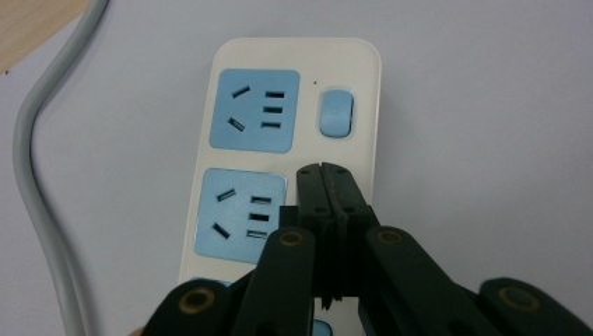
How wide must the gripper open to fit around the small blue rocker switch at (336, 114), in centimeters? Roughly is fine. About 1cm.
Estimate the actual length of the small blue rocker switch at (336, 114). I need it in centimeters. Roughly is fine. 2cm end to end.
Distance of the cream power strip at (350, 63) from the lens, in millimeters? Looks like 116mm.
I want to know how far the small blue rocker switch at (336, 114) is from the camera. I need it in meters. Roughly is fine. The camera is 0.11m from the small blue rocker switch at (336, 114).
